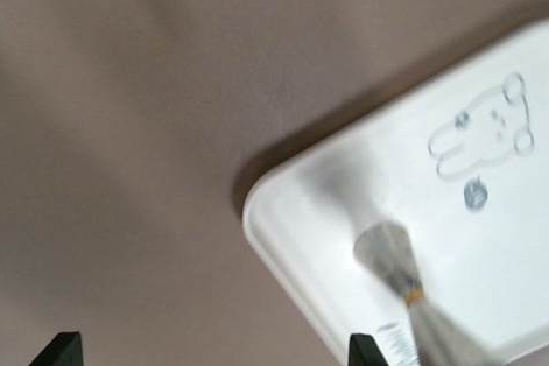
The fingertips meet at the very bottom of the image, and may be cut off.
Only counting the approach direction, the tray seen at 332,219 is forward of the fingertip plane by 14 cm.
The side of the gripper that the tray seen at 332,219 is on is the right.
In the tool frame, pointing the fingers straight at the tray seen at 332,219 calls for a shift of 7 cm to the right and 3 cm up.
